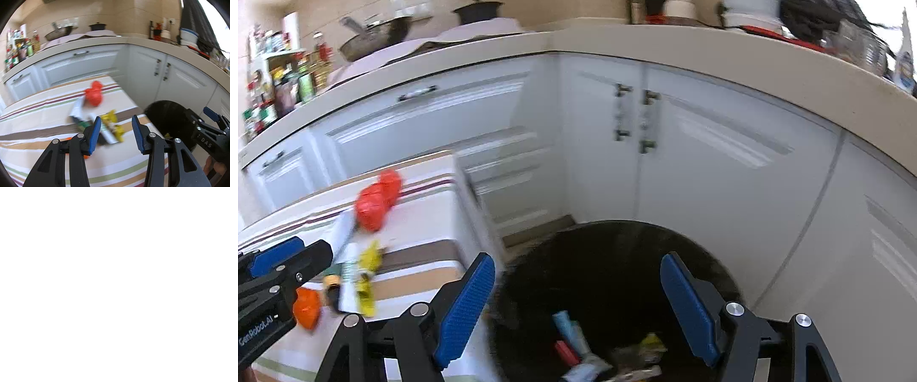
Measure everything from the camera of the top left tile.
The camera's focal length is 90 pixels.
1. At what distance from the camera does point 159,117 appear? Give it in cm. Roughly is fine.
The camera is 40 cm from point 159,117.
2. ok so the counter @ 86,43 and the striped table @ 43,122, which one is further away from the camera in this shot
That's the counter.
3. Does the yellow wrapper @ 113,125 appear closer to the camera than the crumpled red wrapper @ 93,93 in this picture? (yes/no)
Yes
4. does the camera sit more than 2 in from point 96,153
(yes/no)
Yes
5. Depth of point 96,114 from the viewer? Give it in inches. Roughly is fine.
Around 9 in.
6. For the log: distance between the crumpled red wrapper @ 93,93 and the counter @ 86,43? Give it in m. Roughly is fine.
I get 0.51 m.
